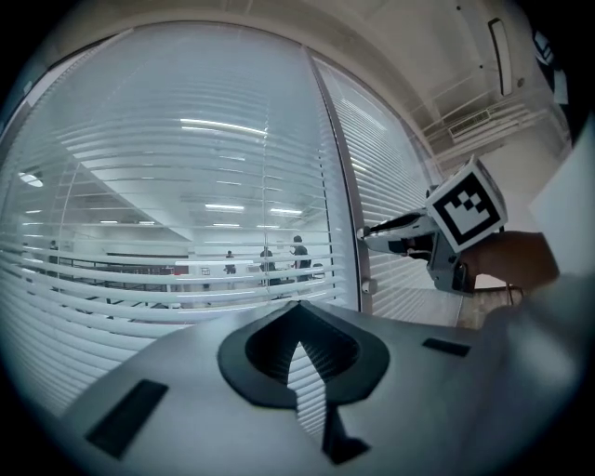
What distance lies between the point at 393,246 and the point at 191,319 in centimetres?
27.3

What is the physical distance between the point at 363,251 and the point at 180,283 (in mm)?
289

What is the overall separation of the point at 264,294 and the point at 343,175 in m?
0.267

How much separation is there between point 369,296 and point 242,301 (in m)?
0.228

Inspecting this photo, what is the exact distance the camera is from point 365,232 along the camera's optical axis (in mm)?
238

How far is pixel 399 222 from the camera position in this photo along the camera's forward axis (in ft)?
0.679

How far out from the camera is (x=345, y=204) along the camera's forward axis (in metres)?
0.262

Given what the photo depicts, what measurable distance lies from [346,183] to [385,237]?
146 millimetres

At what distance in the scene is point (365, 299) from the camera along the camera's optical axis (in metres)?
0.239

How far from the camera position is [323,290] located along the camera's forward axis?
0.218 metres

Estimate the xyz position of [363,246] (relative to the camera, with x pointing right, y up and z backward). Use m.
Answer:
(0.123, -0.020, -0.252)

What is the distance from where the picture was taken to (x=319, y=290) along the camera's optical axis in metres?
0.214

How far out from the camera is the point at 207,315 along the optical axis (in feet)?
0.458

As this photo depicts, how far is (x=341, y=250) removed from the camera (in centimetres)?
24.4

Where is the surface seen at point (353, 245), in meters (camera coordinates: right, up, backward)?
(0.103, -0.018, -0.251)

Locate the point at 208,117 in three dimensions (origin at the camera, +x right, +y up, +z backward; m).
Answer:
(-0.153, 0.204, -0.173)

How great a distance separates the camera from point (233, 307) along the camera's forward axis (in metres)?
0.159
